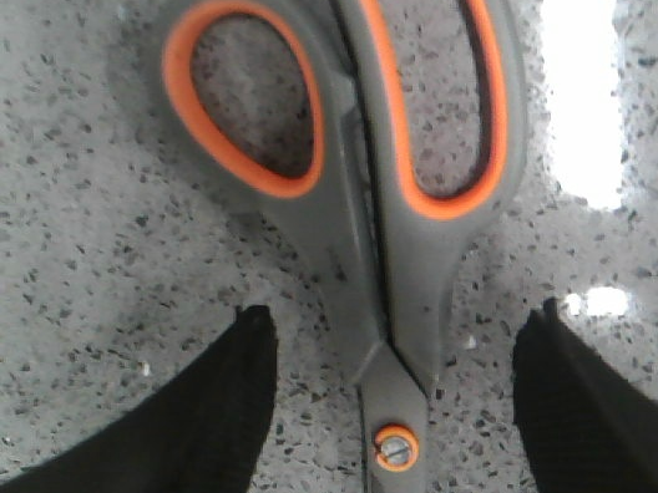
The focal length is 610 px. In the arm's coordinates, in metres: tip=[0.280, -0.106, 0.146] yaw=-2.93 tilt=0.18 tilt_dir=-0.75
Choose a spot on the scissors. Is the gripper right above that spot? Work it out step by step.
Scissors: at (383, 283)
Where the gripper would land: (404, 312)
Offset right in the picture ≈ -0.005 m
Offset up in the picture ≈ 0.005 m
Picture right, in the arm's axes = (cos(yaw), sin(yaw)) = (cos(-2.93), sin(-2.93)) = (-0.978, -0.210)
Picture up, in the arm's axes = (-sin(yaw), cos(yaw)) = (0.210, -0.978)
Move = offset right · picture right + offset up · picture up = -0.005 · (-0.978, -0.210) + 0.005 · (0.210, -0.978) = (0.006, -0.004) m
Goal = tip + move = (0.280, -0.106) + (0.006, -0.004) = (0.286, -0.110) m
Distance to move = √(0.006² + (-0.004)²) = 0.007 m
Lined up (within 0.02 m)? 0.007 < 0.02, so yes
